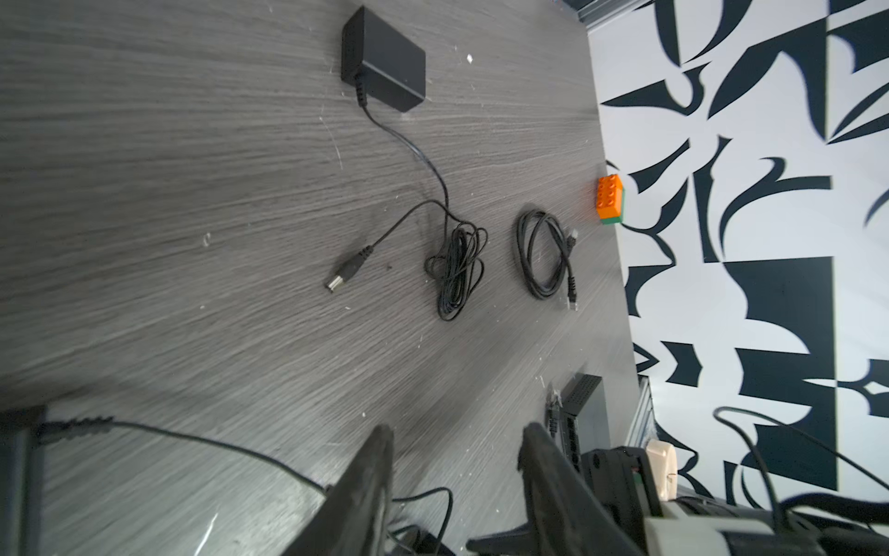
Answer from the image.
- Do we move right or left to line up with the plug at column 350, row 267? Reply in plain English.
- Hmm, left.
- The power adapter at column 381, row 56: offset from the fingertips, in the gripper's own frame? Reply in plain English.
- Go 42 mm left, 110 mm up and 162 mm forward.
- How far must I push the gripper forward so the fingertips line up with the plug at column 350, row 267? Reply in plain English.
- Roughly 105 mm.
